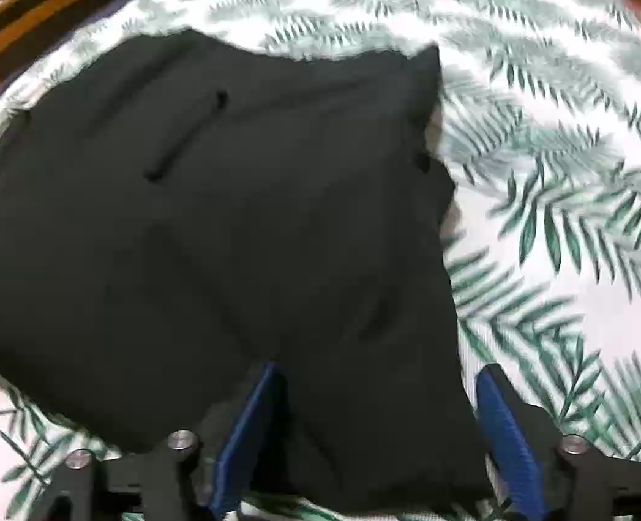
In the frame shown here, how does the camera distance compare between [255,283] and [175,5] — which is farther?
[175,5]

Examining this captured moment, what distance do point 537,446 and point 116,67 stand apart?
0.39 metres

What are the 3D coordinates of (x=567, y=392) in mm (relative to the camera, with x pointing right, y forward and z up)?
(92, 114, -50)

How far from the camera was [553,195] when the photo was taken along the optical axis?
19.2 centimetres

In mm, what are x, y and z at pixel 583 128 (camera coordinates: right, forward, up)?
(204, 232, 108)

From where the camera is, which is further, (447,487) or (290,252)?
(290,252)

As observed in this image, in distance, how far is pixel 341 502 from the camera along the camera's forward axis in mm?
100

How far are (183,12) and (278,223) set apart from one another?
0.65m

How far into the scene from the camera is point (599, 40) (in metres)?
0.31

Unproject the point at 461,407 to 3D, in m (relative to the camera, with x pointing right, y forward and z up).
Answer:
(0.044, 0.109, -0.048)

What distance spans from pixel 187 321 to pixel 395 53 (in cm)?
26.3

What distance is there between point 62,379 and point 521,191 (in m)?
0.26

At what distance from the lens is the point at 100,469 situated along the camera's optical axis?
0.07 metres

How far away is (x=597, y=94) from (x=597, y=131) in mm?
73

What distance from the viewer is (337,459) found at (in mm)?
107

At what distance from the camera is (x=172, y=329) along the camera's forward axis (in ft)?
0.44

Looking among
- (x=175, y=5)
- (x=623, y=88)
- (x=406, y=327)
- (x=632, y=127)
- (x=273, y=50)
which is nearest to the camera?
(x=406, y=327)

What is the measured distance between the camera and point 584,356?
12.2 cm

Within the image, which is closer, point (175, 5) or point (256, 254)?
point (256, 254)

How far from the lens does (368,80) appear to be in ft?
0.78

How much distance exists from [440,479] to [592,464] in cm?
4.9

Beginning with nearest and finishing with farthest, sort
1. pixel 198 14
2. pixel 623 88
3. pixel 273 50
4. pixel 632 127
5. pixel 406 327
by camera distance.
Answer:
1. pixel 406 327
2. pixel 632 127
3. pixel 623 88
4. pixel 273 50
5. pixel 198 14

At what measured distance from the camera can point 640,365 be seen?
0.377ft
